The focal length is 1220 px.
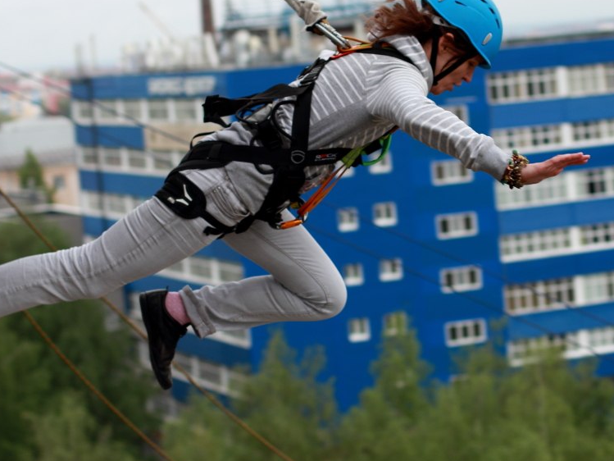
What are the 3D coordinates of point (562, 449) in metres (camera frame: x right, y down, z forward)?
(6.59, 5.65, 31.16)

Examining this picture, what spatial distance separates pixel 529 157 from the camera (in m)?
40.6

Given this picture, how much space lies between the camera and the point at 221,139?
4.37 metres

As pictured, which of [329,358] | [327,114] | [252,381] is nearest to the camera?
[327,114]

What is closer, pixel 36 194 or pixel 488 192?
pixel 488 192

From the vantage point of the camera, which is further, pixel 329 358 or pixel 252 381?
pixel 329 358

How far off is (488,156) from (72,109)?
65.0 m

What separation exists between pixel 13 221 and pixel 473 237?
1763 centimetres

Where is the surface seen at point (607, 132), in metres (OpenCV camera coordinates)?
(11.08, -3.61, 44.51)

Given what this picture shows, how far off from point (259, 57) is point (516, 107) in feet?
34.3

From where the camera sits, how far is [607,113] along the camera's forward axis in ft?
145

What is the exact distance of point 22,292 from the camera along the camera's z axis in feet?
15.1

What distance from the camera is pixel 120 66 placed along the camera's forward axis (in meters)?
53.0

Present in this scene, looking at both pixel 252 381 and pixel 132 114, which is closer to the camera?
pixel 252 381

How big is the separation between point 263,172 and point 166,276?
42435mm

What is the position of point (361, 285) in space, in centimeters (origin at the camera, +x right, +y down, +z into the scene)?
(185, 184, 4111)

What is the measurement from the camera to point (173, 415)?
165ft

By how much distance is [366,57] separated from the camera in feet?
13.8

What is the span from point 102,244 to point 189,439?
1133 inches

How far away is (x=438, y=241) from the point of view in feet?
141

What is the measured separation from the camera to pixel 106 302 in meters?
6.61

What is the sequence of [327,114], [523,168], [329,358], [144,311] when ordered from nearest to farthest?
[523,168], [327,114], [144,311], [329,358]

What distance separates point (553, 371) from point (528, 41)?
14714 millimetres
